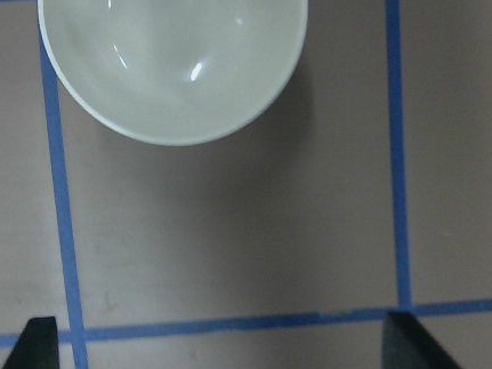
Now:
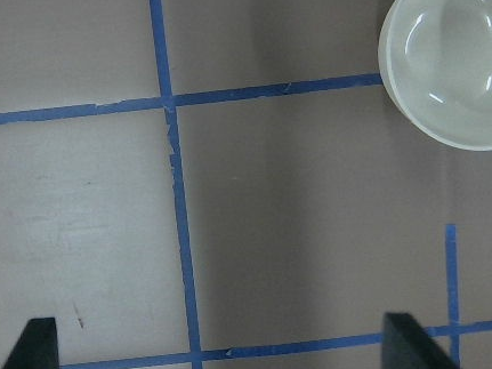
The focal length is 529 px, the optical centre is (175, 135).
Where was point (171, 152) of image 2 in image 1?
hidden
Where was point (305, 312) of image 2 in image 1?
out of view
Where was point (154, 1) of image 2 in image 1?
[397, 193]
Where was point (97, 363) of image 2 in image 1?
out of view
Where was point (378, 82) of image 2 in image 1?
out of view
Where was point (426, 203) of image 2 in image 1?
out of view
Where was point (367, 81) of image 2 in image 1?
out of view
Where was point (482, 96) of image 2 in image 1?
out of view
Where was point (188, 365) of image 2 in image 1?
out of view
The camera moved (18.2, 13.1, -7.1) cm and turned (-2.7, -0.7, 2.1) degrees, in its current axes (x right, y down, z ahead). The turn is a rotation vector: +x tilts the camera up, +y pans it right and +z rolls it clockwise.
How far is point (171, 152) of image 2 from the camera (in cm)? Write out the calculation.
Same point in image 1: hidden, so can't triangulate
Depth by eye: about 46.8 cm
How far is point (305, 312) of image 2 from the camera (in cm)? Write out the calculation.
Same point in image 1: out of view, so can't triangulate
Depth by eye: about 49.0 cm
